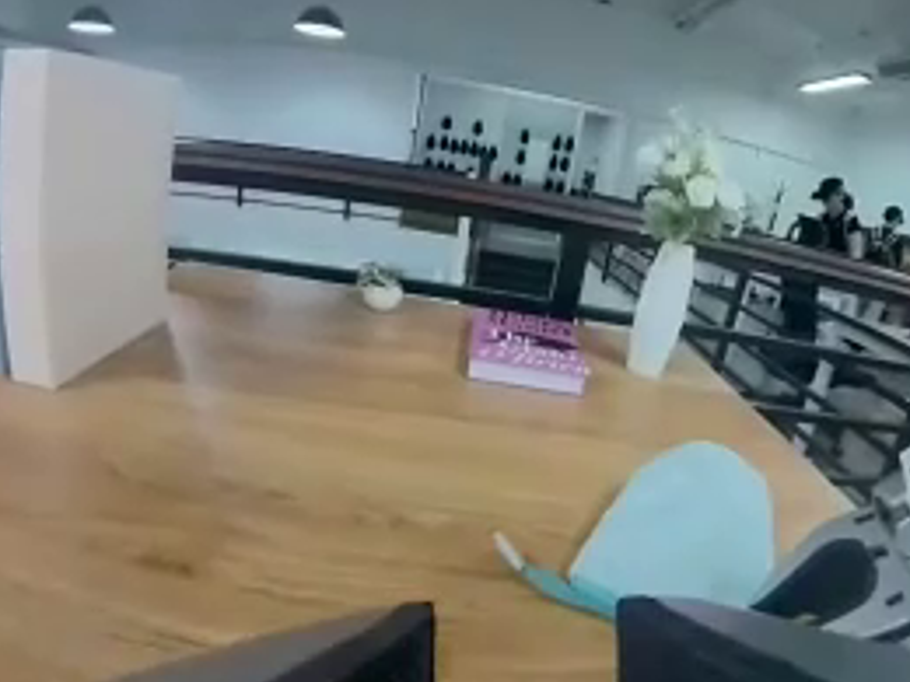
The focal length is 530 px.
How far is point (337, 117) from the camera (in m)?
5.606
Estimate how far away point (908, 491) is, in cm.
25.2
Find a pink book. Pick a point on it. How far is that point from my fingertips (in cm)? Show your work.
Where the fingertips would meet: at (554, 591), depth: about 11.0 cm
Pink book: at (509, 351), depth: about 70.6 cm
Forward = object depth - fingertip depth = 70.6 - 11.0 = 59.6 cm
Right of the fingertips: about -1.9 cm
Down from the fingertips: about -4.9 cm
Straight-line distance = sqrt(forward^2 + right^2 + down^2) = sqrt(59.6^2 + (-1.9)^2 + (-4.9)^2) = 59.8 cm
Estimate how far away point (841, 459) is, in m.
2.004
